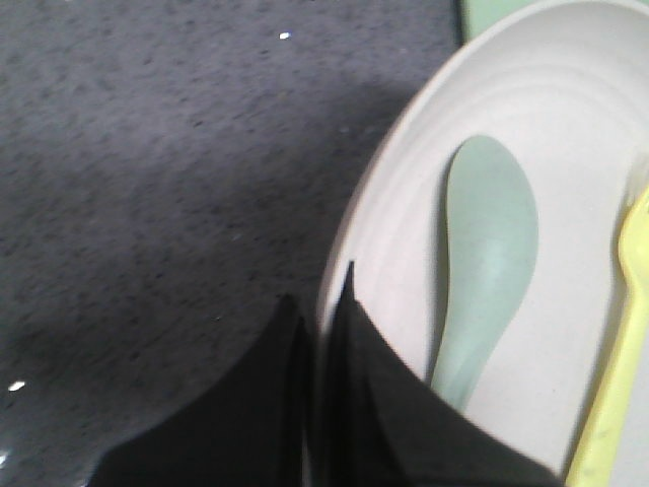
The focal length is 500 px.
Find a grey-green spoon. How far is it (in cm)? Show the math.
Position in the image: (492, 218)
Edge pixels: (480, 374), (498, 142)
Apparent size = sqrt((498 - 480)^2 + (374 - 142)^2) = 233 px
Physical size ≈ 8.3 cm
Distance = focal length * physical size / apparent size = 500 * 8.3 / 233 = 17.8 cm
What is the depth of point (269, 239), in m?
0.225
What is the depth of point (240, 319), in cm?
21.3
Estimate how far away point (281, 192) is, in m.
0.230
